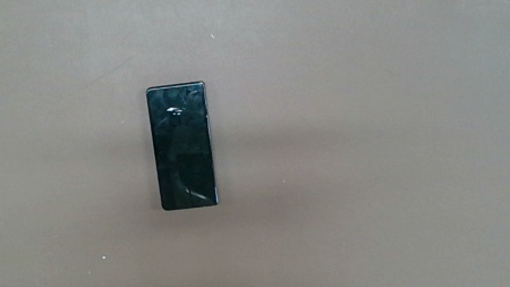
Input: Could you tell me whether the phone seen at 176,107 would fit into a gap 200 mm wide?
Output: yep
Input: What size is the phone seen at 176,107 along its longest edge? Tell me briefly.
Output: It's 159 mm long.
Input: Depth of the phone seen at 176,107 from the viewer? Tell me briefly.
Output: Close to 542 mm.
